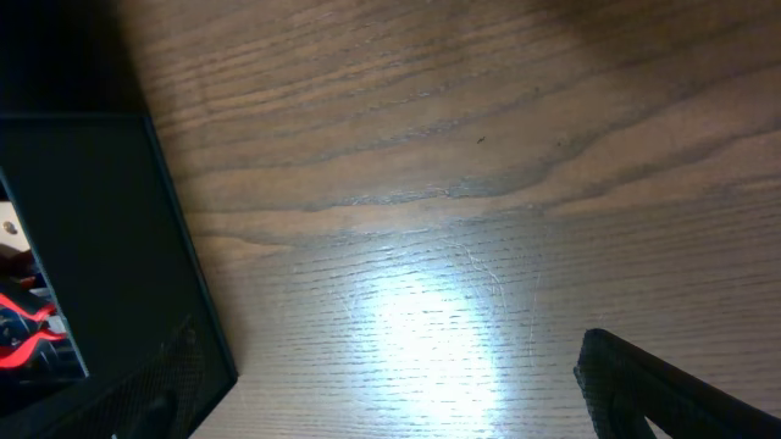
- side-to-side offset of the pliers from fingertips
Answer in centimetres. A rough figure will do. Spell it out.
- left: twenty-two centimetres
- Report the distance the pliers lies ahead of the fingertips along the gripper's heading. Answer in centimetres. A rough figure will do. Spell it out.
- twelve centimetres
